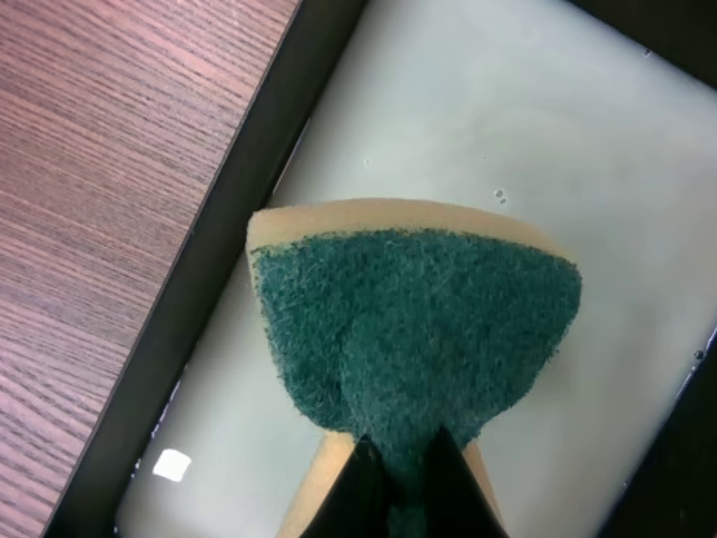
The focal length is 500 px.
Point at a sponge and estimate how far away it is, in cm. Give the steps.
Location: (417, 292)
Edges: (248, 235), (497, 413)
Apparent size = √((497 − 248)² + (413 − 235)²) = 306 px
Actual size ≈ 5.5 cm
Depth = focal length × actual size ÷ apparent size = 500 × 5.5 ÷ 306 = 9.0 cm
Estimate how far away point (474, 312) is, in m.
0.088
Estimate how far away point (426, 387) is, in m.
0.086
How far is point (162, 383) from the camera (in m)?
0.170
